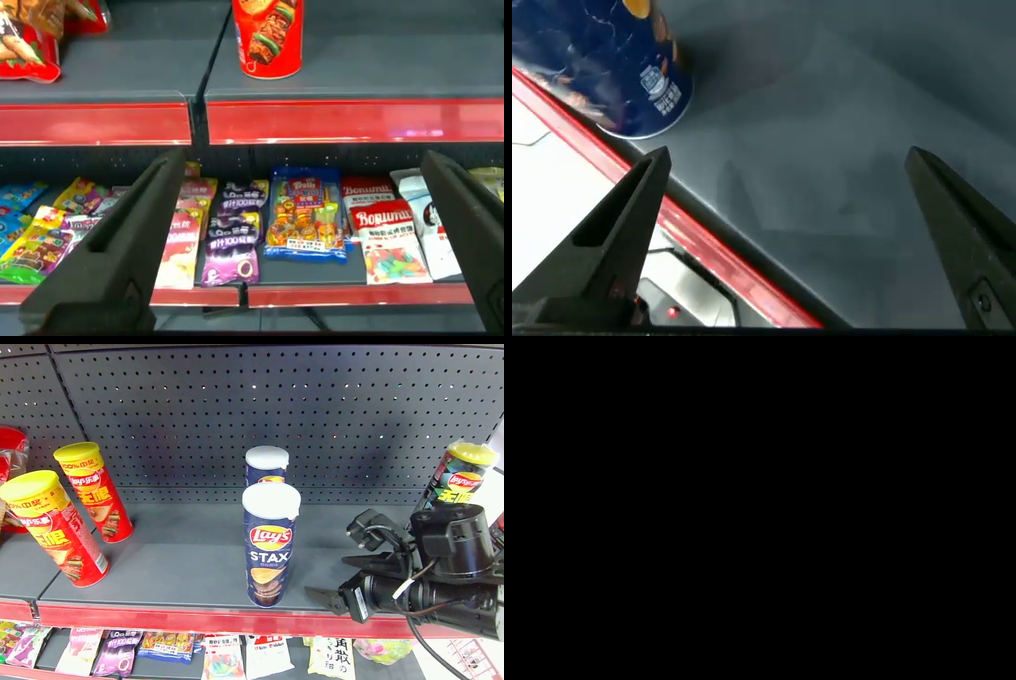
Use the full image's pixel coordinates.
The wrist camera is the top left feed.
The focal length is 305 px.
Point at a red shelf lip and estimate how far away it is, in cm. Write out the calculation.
Pixel: (386, 119)
Opposite edges: (394, 99), (394, 142)
Span in the image = 142 - 99 = 43 px
Actual span ≈ 4.7 cm
Distance = focal length · actual span / span in the image = 305 · 4.7 / 43 = 33.3 cm
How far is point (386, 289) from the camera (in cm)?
57.2
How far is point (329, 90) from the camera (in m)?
0.318
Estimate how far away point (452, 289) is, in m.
0.577
